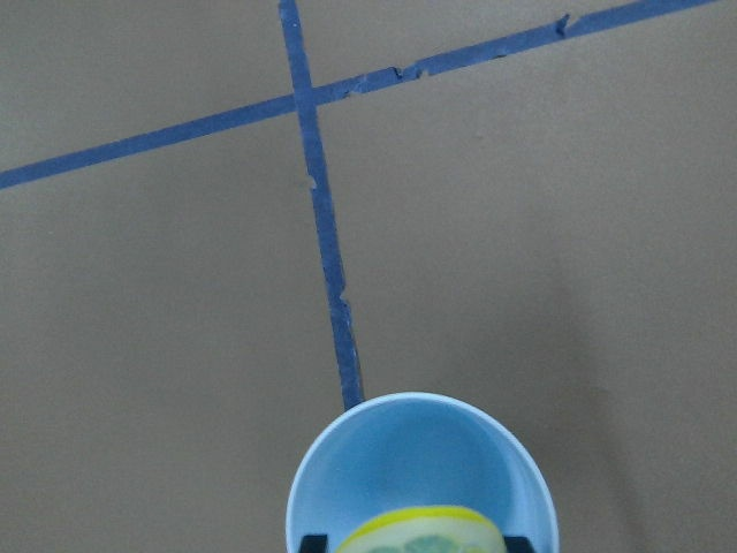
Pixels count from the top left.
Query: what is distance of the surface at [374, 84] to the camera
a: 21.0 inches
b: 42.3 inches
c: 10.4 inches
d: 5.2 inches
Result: c
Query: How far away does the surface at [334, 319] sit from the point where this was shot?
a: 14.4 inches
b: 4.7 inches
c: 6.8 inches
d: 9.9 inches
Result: d
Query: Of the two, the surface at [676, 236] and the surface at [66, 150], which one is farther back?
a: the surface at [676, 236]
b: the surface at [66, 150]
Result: b
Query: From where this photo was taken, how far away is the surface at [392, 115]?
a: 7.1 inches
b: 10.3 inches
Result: b
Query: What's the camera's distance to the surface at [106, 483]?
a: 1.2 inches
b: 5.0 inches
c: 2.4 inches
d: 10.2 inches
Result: d
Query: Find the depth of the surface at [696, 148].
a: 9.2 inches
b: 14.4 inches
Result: a
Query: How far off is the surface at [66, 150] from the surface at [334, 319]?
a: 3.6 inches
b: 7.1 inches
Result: b
